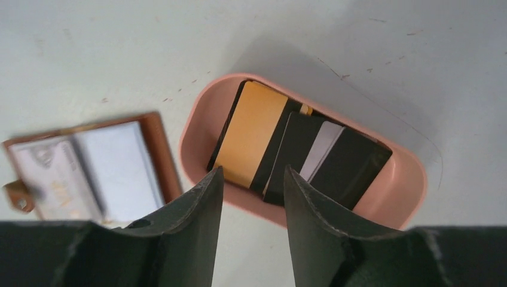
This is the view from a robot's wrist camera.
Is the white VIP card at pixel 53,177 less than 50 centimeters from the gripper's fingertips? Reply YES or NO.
YES
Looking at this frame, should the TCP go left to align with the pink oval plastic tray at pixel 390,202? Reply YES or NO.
NO
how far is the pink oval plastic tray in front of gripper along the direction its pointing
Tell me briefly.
2 centimeters ahead.
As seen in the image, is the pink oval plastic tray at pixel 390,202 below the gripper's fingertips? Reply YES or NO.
YES.
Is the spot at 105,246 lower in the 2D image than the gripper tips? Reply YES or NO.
YES.
